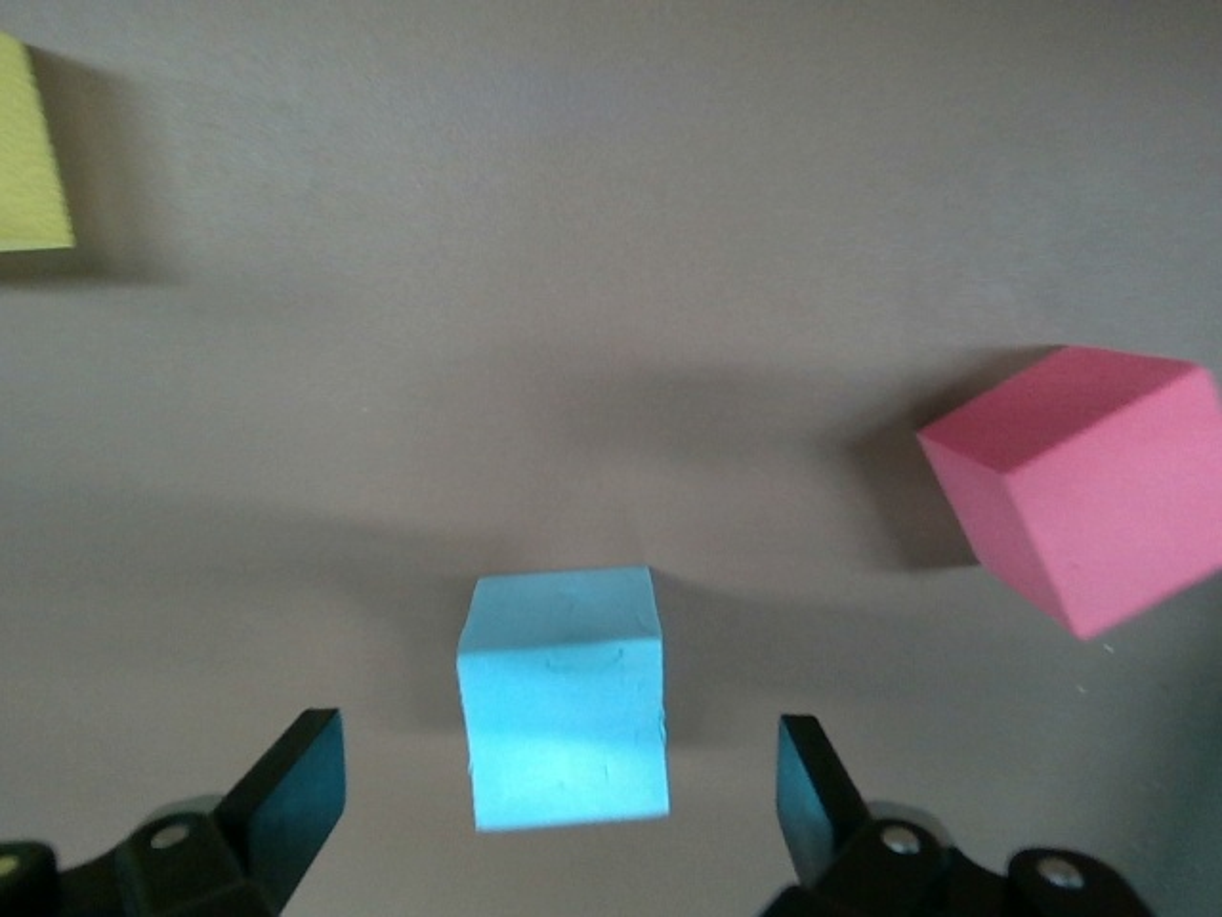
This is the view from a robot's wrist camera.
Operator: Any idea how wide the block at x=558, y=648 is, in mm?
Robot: 58
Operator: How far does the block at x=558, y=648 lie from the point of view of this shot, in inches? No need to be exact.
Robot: 8
